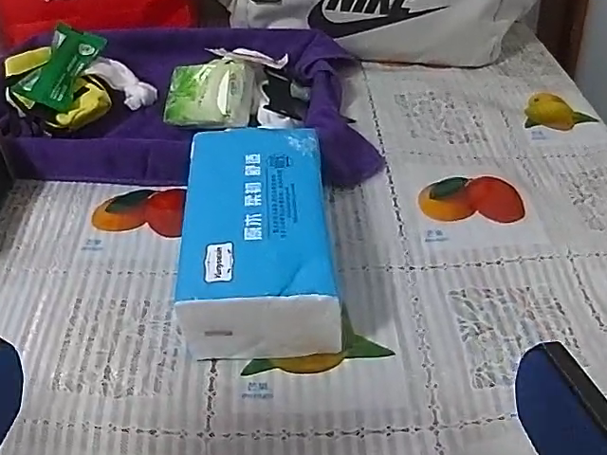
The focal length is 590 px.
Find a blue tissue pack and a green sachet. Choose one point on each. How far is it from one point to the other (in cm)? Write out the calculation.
Blue tissue pack: pixel (259, 243), depth: about 32.4 cm
Green sachet: pixel (60, 67), depth: about 51.0 cm
Gap in the image plane: about 23.3 cm
Depth gap = 51.0 - 32.4 = 18.6 cm
Straight-line distance = sqrt(gap in the image plane^2 + depth gap^2) = sqrt(23.3^2 + 18.6^2) = 29.8 cm
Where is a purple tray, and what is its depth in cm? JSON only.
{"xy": [107, 148], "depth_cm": 44.9}
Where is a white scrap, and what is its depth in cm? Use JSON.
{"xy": [137, 91], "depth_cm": 53.0}
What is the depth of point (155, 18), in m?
0.627
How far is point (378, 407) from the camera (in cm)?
30.0
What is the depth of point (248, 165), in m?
0.378
